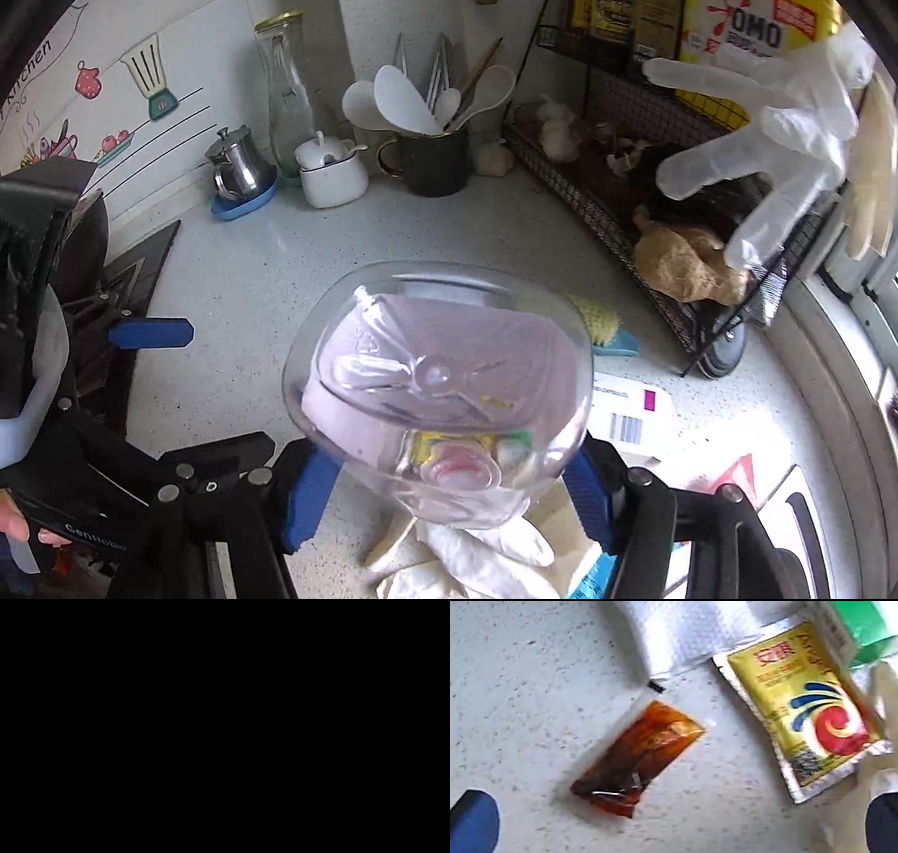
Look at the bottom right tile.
Prompt: Tell me if the red-brown sauce packet @ (637, 759) is wider than 4 centimetres. Yes or no?
Response: No.

Prompt: If you measured the red-brown sauce packet @ (637, 759) with a tape, what would you get along its longest side, in centimetres? Leave out the unit.
Response: 6.6

Prompt: checking depth order, the speckled counter @ (458, 649) or the red-brown sauce packet @ (637, 759) nearer the camera?
Response: red-brown sauce packet

Prompt: How far is the green-and-white box @ (859, 613) from me, looking through this camera, in centimetres? Leave out the unit.
Response: 24.1

